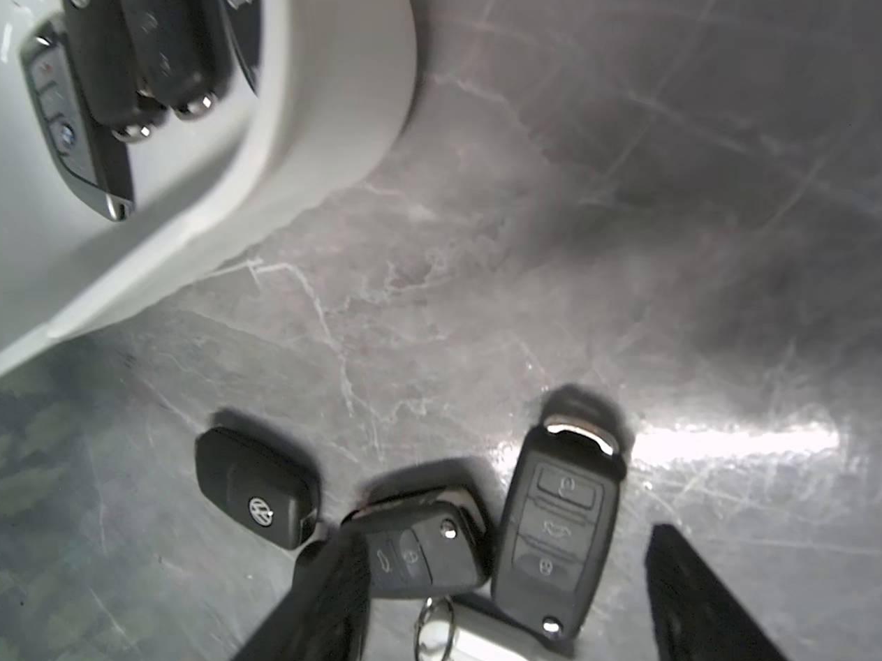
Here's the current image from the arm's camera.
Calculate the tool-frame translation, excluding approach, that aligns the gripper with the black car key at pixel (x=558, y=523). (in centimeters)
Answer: Right 2 centimeters, then down 4 centimeters.
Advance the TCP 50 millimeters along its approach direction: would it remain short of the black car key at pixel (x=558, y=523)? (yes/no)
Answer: No.
